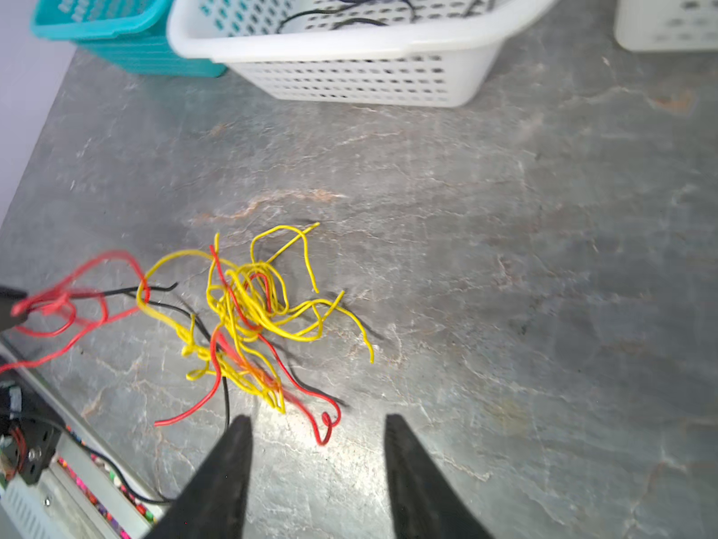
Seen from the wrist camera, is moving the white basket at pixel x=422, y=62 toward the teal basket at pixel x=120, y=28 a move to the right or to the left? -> Left
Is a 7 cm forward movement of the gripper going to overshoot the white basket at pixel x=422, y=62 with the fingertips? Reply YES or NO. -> NO
